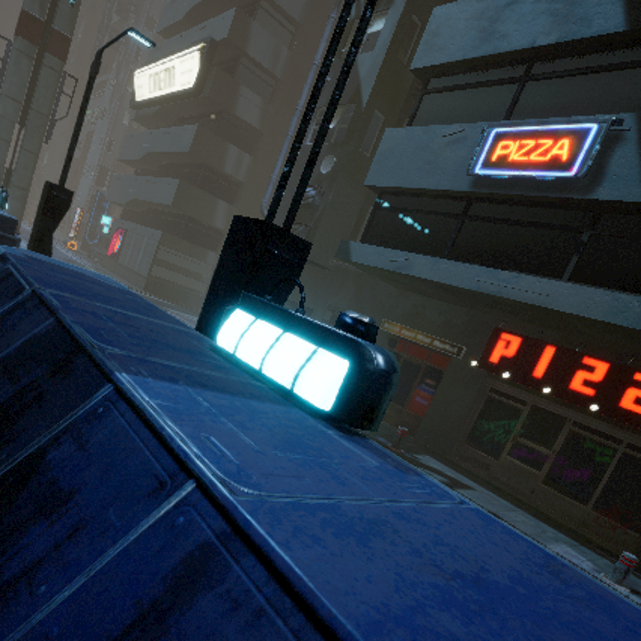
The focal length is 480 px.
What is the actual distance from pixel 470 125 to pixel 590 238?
3.90 meters

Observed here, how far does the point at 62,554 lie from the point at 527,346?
12.6 m

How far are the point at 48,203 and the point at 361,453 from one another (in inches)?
453

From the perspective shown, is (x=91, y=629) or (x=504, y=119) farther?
(x=504, y=119)

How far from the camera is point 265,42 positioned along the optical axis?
28659 millimetres

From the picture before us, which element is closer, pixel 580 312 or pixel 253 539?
pixel 253 539

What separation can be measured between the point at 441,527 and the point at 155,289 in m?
28.2

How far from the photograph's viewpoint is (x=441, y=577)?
1098 mm

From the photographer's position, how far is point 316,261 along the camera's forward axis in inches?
684

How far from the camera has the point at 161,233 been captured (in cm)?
2721

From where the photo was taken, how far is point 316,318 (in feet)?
59.3

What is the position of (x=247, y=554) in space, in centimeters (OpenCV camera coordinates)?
(-15, 48, 92)

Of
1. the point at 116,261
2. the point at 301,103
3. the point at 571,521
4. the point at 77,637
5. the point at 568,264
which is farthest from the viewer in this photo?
the point at 116,261

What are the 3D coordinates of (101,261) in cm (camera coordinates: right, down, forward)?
(-1563, -416, 3331)

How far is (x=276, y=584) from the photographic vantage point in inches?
33.4

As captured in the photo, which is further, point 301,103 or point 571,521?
point 301,103

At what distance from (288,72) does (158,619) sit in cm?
3268

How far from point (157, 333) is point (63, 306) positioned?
1.80 ft

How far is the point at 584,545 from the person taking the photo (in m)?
10.1

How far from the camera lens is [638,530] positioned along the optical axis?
10.3m

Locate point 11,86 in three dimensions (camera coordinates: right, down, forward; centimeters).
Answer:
(-1419, -1059, 2194)

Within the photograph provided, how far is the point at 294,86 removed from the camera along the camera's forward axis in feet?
100.0

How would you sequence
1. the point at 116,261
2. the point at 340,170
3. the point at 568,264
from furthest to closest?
the point at 116,261, the point at 340,170, the point at 568,264
